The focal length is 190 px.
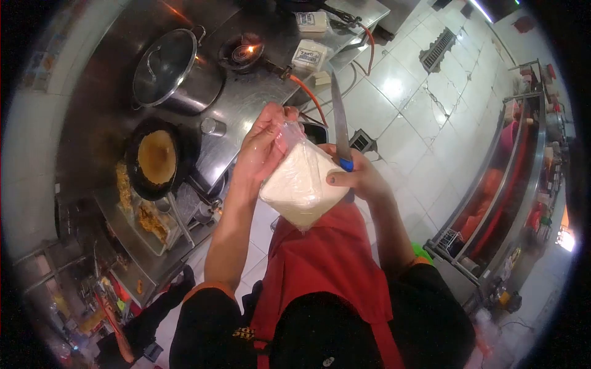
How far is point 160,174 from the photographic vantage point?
2.033 feet

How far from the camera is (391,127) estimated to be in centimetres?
129.8

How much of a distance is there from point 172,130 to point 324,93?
3.533 ft

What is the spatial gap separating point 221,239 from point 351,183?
247 mm

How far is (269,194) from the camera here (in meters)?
0.315

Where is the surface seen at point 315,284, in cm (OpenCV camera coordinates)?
(3.2, 13.5, 23.2)

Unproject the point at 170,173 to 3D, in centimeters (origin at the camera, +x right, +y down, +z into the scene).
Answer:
(-45.9, -4.6, 61.5)

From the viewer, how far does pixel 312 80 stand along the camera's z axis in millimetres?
1025

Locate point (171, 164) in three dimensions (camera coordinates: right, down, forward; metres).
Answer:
(-0.455, -0.081, 0.613)

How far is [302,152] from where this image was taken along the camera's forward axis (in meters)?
0.266

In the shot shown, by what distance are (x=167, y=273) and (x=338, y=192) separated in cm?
100.3

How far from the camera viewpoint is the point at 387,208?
32.1 centimetres

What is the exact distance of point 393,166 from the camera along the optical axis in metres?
1.355

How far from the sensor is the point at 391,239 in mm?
333

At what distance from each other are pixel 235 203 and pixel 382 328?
302mm

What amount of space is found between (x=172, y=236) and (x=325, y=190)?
2.740 feet

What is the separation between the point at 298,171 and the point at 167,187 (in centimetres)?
58.6

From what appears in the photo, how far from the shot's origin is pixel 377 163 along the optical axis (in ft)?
4.493
